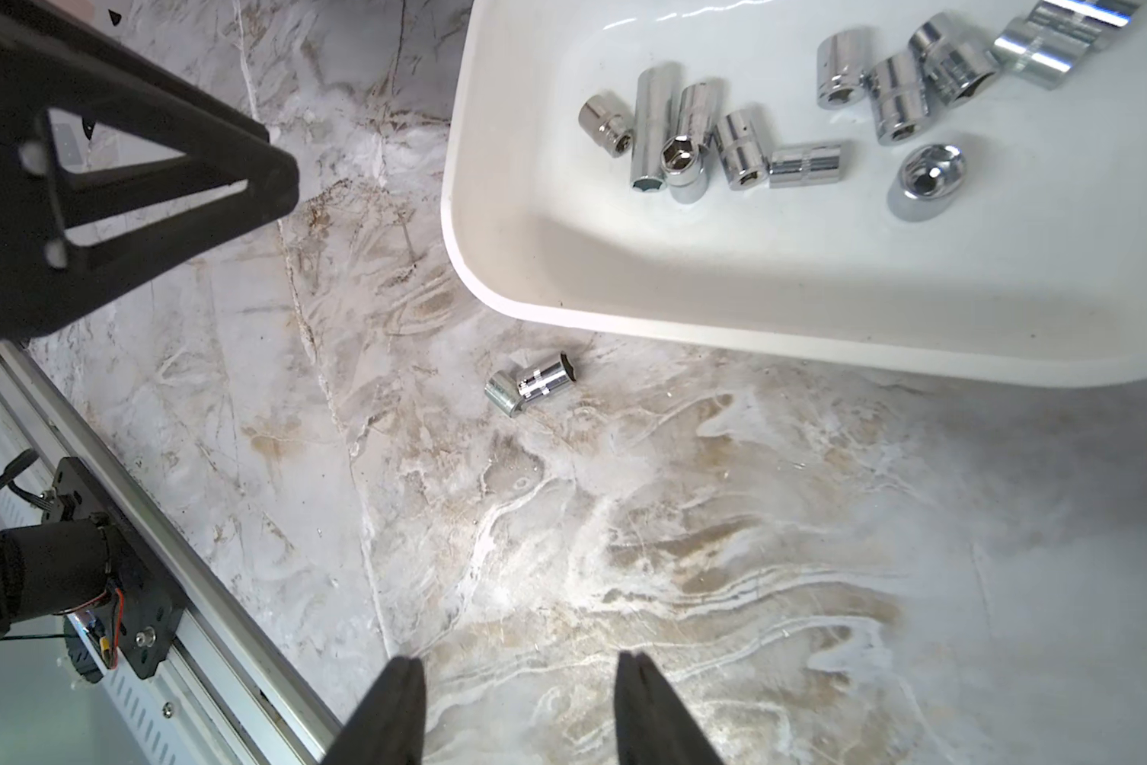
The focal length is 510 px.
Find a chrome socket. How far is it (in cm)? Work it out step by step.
Position in the image: (956, 60)
Endpoints: (927, 21), (976, 94)
Size in the image = √((976 − 927)² + (94 − 21)²) = 88 px
Physical size ≈ 3.1 cm
Depth = focal length × physical size ÷ size in the image = 510 × 3.1 ÷ 88 = 18.0 cm
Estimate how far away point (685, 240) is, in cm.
23.2
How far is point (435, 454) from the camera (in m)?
0.288
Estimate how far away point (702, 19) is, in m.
0.235
